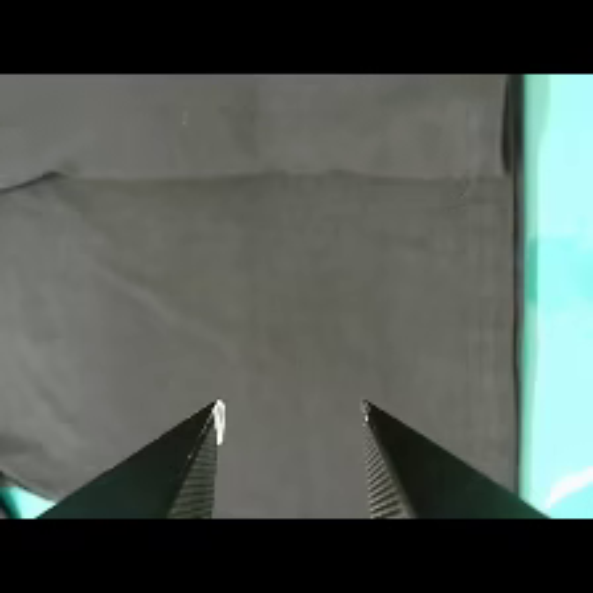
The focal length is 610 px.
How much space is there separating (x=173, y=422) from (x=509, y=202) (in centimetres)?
23.3

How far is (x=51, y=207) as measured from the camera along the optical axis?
37.8cm

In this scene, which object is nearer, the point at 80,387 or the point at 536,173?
the point at 536,173

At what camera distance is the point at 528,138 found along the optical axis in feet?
0.801

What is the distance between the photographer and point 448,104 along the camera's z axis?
0.254 metres

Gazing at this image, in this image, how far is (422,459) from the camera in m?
0.130

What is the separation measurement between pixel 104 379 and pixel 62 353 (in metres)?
0.038

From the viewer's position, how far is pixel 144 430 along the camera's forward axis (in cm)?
39.8

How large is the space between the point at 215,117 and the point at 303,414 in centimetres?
16.3

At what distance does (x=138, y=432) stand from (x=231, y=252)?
14.8 centimetres

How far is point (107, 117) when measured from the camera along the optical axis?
33.6 cm

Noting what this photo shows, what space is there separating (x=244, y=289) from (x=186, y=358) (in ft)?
0.206

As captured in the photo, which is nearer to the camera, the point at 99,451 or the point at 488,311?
the point at 488,311

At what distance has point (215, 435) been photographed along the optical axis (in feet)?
0.503

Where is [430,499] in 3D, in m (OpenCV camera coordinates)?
(0.034, 0.033, 0.118)

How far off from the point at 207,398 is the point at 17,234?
0.167 meters

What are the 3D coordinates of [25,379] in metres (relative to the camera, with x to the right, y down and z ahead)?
(-0.169, 0.037, 0.441)

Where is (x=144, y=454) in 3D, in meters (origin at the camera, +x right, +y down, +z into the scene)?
(-0.024, 0.027, 0.131)

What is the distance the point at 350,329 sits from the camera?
30.4 cm

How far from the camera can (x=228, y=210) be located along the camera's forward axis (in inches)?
12.54
